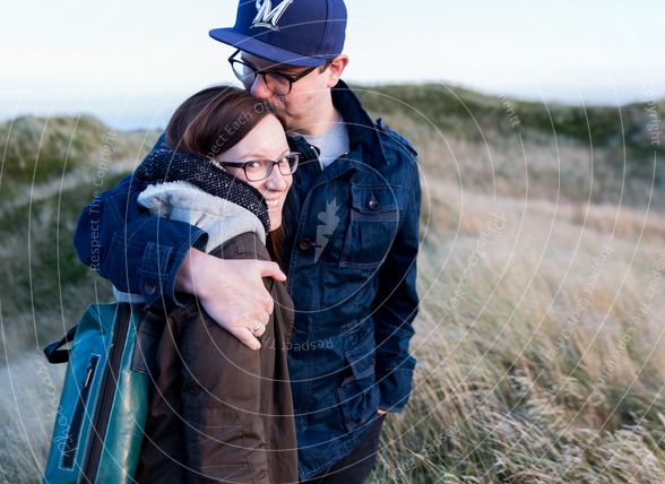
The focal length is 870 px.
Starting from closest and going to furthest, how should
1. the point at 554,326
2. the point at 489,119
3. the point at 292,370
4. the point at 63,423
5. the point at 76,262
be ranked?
the point at 63,423, the point at 292,370, the point at 554,326, the point at 76,262, the point at 489,119

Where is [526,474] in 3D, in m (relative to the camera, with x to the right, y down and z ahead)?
(0.84, 1.00, 3.75)

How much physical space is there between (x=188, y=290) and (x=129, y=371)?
0.81 ft

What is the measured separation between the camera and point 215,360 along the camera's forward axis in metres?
2.09

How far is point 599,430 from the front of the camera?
394 centimetres

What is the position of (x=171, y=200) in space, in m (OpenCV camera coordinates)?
(-0.42, -0.11, 2.26)

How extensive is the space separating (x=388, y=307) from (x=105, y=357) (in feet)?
3.73

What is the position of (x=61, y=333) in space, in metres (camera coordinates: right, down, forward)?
(-1.65, 0.55, 5.30)

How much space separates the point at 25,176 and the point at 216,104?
4.69 m

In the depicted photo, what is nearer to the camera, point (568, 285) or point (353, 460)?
point (353, 460)

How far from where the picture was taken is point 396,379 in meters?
2.99

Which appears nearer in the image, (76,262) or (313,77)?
(313,77)

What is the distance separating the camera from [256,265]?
2234 mm

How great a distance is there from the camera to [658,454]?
3830mm

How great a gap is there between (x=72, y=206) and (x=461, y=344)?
11.4 ft

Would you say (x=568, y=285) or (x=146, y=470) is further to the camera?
(x=568, y=285)

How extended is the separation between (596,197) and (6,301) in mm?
5849

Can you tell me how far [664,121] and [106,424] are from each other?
9.91 metres

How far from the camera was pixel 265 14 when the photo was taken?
248cm

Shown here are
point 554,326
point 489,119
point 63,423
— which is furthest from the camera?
point 489,119

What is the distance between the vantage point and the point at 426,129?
11101 millimetres

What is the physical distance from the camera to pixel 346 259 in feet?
8.74

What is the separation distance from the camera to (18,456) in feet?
13.0
